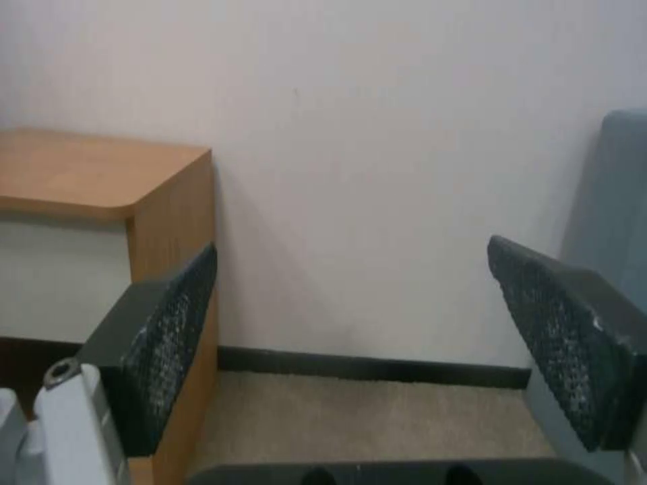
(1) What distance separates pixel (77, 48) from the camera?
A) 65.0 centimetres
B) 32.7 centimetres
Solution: A)
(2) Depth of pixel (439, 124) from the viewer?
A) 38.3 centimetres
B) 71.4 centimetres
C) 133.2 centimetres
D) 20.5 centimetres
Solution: B)
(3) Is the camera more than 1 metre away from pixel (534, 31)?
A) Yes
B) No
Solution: B)
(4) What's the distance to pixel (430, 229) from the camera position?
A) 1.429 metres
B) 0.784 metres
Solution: B)
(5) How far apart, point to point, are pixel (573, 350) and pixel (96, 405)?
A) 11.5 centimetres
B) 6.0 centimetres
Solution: A)
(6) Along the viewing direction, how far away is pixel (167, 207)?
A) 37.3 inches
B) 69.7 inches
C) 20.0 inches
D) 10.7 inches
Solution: C)
